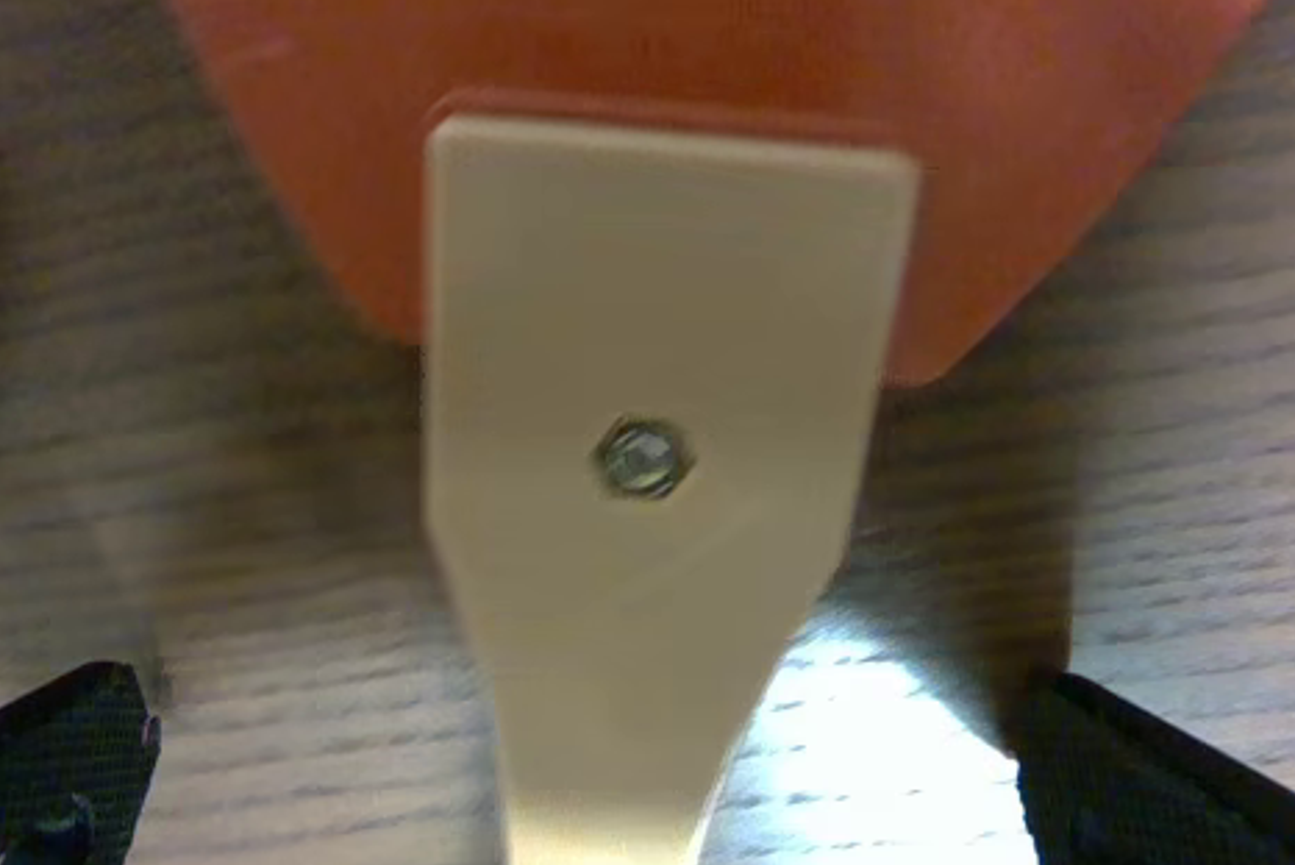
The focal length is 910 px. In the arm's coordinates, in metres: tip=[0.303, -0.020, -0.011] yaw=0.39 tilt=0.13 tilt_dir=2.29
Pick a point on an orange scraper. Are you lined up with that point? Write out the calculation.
Orange scraper: at (623, 120)
Going straight down, the gripper lands at: (582, 721)
Gap right in the picture ≈ 0.004 m
Gap up in the picture ≈ 0.061 m
Picture right, in the arm's axes = (cos(yaw), sin(yaw)) = (cos(0.39), sin(0.39)) = (0.925, 0.380)
Picture up, in the arm's axes = (-sin(yaw), cos(yaw)) = (-0.380, 0.925)
Move = gap right × picture right + gap up × picture up = 0.004 × (0.925, 0.380) + 0.061 × (-0.380, 0.925) = (-0.019, 0.058) m
New position = tip + move = (0.303, -0.020) + (-0.019, 0.058) = (0.284, 0.038) m
Length of the move = √((-0.019)² + 0.058²) = 0.061 m
Lined up (within 0.02 m)? 0.061 ≥ 0.02, so no
